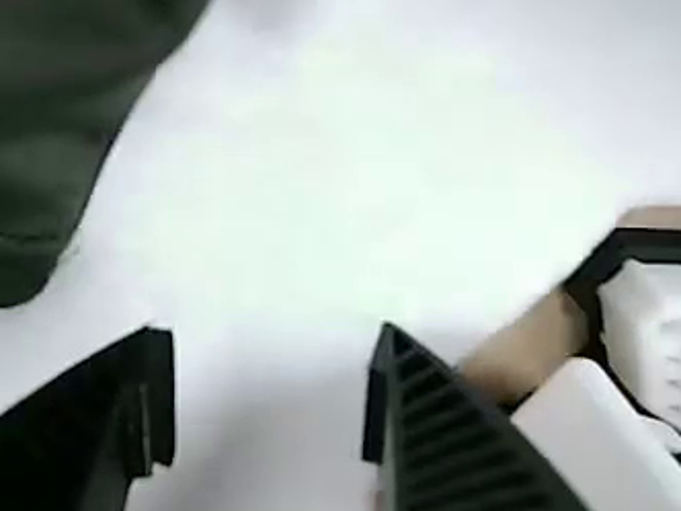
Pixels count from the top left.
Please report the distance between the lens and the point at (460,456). Somewhere near 11 cm.
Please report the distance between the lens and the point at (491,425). Somewhere near 11 cm.
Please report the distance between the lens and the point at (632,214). Somewhere near 20 cm.
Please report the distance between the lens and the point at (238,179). Somewhere near 17 cm.
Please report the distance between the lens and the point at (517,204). Somewhere near 19 cm.
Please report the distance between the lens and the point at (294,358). Somewhere near 20 cm.
